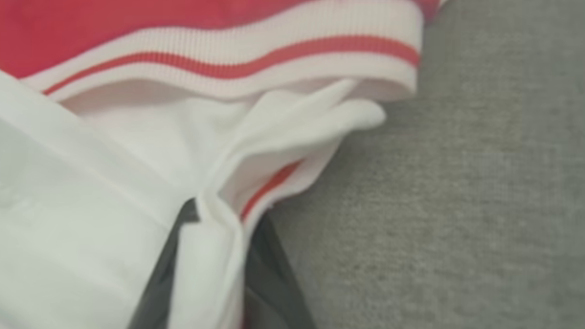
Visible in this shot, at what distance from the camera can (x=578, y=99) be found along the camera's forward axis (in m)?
0.102

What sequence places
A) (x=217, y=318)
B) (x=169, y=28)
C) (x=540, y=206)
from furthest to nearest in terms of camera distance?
1. (x=169, y=28)
2. (x=540, y=206)
3. (x=217, y=318)

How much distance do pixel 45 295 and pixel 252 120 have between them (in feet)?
0.176

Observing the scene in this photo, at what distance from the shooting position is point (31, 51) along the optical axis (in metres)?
0.123

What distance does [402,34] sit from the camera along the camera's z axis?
0.099 metres

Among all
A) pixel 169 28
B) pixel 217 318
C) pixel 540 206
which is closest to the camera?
pixel 217 318

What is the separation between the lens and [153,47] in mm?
109

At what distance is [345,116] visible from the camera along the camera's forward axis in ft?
0.306

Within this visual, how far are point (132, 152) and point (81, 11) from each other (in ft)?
0.174

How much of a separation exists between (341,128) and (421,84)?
1.11 inches

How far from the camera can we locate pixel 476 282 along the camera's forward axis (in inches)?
3.33

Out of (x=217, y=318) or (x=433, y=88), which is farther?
(x=433, y=88)

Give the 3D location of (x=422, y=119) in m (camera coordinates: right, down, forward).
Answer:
(0.027, -0.010, 0.105)

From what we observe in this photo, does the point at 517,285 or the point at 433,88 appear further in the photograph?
the point at 433,88

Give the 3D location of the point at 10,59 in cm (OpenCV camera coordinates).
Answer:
(-8.0, -3.0, 12.3)

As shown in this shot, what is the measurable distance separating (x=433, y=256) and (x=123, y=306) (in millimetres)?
56

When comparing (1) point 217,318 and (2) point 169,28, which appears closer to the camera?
(1) point 217,318

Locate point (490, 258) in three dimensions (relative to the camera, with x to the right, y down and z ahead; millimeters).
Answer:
(33, 16, 86)

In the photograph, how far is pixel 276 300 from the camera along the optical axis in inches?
2.87

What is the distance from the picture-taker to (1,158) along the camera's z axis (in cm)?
9.5

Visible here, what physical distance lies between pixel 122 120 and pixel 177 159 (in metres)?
0.019

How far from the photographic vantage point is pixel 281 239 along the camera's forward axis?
94 mm

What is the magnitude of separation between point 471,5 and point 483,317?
0.076 metres
